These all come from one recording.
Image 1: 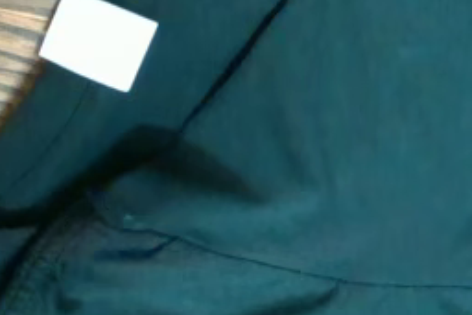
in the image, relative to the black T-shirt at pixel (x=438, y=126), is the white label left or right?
left
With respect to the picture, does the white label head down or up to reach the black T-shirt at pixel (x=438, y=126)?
down
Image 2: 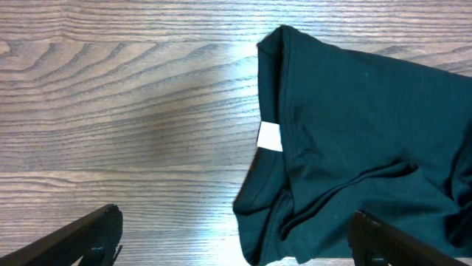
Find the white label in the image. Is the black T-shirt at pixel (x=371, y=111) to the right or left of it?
right
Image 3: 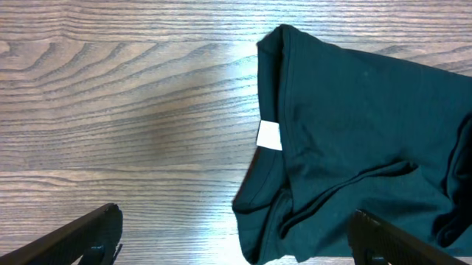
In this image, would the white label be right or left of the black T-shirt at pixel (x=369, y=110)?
left
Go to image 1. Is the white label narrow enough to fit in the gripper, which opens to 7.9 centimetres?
yes
